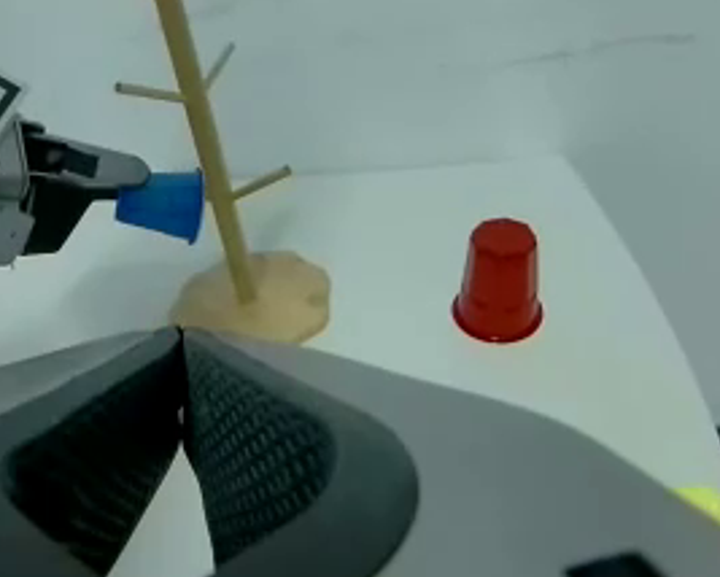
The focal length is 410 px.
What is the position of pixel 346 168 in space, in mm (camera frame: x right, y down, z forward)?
(-14, -180, 630)

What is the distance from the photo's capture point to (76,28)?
0.496 m

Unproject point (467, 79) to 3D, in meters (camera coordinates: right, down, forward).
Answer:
(0.161, -0.264, 0.529)

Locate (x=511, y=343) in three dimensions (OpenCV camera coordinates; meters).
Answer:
(0.119, 0.046, 0.355)

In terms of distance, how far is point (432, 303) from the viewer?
400mm

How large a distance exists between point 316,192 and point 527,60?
1.112 feet

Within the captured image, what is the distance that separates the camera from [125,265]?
480 mm

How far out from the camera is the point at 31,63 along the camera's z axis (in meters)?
0.543

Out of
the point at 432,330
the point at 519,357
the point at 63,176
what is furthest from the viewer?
the point at 432,330

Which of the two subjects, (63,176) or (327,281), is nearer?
(63,176)

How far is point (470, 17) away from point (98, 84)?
636 millimetres

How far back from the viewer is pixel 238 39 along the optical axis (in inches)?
19.99

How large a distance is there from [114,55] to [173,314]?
0.499 m

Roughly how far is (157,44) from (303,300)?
48.4 cm

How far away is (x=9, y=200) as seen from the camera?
0.697 ft

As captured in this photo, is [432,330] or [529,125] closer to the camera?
[432,330]

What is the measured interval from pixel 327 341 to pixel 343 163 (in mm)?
341

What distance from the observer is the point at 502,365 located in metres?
0.340

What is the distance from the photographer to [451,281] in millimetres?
419

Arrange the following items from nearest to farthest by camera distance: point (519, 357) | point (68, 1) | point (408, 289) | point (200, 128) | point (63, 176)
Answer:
point (63, 176), point (200, 128), point (519, 357), point (408, 289), point (68, 1)

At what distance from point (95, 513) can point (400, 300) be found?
345mm

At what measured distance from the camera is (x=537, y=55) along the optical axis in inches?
19.73

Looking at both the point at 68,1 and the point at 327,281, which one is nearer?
the point at 327,281
